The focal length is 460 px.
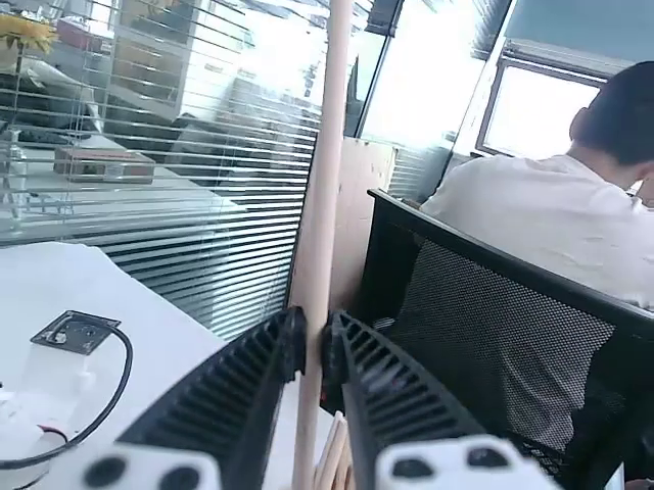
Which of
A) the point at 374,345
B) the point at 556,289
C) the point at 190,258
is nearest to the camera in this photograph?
the point at 374,345

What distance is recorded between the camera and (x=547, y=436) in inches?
29.28

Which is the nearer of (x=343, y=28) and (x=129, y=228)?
(x=343, y=28)

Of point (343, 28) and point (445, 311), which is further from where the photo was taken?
point (445, 311)

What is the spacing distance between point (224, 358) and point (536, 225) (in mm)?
806

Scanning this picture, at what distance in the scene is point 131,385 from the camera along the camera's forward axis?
50.5cm

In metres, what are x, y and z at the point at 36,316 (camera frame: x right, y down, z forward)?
(-0.364, 0.087, 0.558)

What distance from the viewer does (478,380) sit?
0.79 m

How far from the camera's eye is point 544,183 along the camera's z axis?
0.83m

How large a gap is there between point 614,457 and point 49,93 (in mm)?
1042

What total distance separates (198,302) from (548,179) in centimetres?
80.5

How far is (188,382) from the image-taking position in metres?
0.10

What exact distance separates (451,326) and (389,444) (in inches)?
30.22

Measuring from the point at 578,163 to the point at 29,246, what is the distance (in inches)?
36.29

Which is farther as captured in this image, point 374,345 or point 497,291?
point 497,291

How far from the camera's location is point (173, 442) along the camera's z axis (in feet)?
0.27

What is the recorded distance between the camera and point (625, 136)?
0.80 metres

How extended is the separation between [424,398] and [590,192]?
32.49 inches

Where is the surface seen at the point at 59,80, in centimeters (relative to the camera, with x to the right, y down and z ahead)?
(-44.9, -26.8, 74.6)

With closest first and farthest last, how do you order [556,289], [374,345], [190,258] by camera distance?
[374,345] → [556,289] → [190,258]

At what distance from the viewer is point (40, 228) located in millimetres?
797

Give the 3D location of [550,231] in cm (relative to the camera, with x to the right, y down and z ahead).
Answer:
(36.9, -2.5, 80.3)

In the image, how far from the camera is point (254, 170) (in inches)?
44.55
